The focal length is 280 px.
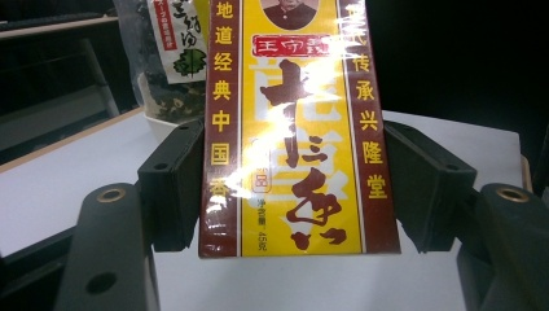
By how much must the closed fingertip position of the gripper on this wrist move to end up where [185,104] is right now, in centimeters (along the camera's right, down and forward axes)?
(-10.7, -5.5, 21.8)

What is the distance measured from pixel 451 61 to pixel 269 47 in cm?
41.8

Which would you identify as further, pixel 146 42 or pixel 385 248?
pixel 146 42

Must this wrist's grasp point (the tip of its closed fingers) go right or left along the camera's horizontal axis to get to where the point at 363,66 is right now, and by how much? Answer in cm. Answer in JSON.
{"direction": "right", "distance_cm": 2.5}

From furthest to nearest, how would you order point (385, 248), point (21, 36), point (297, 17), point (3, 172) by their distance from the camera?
point (21, 36)
point (3, 172)
point (297, 17)
point (385, 248)

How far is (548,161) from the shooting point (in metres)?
0.268

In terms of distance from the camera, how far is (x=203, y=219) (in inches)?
3.02

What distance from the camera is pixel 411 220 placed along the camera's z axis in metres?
0.073

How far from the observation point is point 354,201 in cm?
7.9

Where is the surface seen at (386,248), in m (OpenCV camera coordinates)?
(0.031, 0.025, 0.078)

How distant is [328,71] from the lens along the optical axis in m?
0.092

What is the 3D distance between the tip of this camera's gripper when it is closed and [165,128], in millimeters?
239

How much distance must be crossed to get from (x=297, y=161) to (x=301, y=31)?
0.152 feet

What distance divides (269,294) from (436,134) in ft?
0.930

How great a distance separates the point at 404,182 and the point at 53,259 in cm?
8.5

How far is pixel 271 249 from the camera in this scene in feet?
0.252

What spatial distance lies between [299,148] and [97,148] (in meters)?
0.381

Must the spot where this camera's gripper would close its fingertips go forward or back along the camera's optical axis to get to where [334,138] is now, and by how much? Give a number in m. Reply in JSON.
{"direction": "back", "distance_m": 0.023}

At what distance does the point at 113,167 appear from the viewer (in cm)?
33.2

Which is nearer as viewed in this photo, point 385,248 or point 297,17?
point 385,248

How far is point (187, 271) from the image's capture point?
203 millimetres

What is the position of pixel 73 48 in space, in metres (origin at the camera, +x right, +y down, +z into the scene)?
(-1.043, -0.557, 1.445)

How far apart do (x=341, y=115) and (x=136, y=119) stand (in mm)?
437

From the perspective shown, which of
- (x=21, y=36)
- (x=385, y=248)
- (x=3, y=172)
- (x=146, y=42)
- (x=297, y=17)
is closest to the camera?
(x=385, y=248)

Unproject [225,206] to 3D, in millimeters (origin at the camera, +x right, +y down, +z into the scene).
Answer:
(-13, 14, 78)

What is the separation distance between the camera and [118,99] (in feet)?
5.471

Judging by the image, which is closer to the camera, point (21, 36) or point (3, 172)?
point (3, 172)
